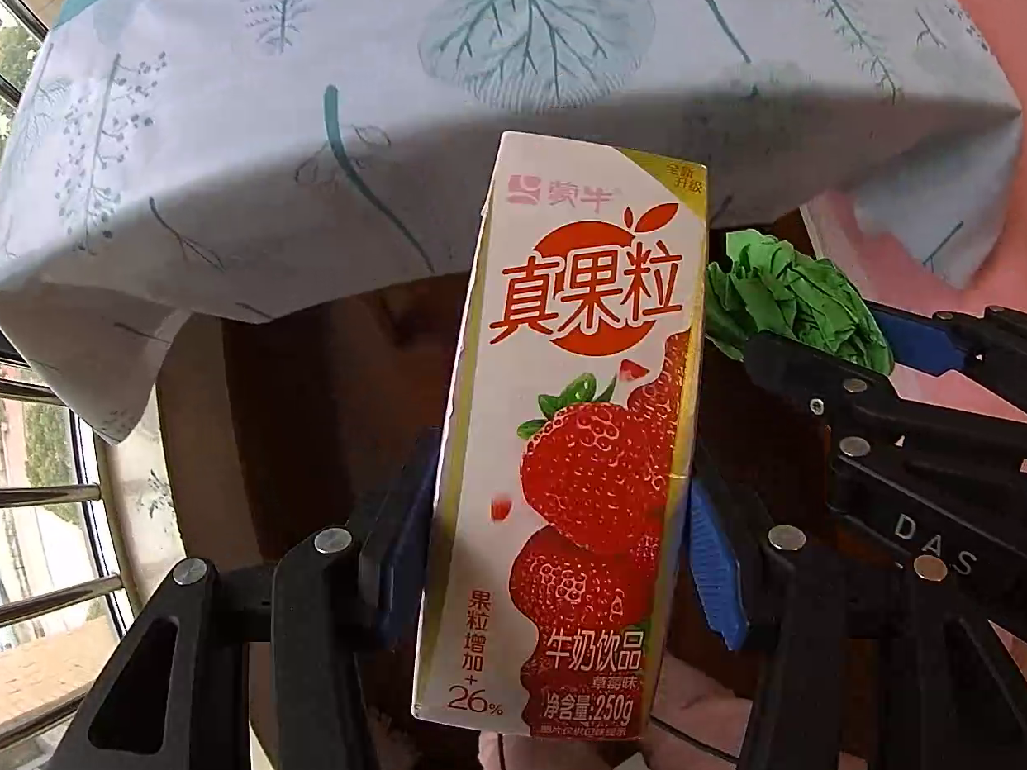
Query: will need to grip the strawberry milk carton, how wide is it
Use millimeters.
Result: Something like 46mm.
Query: Tell me how far into the scene the strawberry milk carton sits, measured from the camera. Use millimeters.
Result: 89mm, roughly.
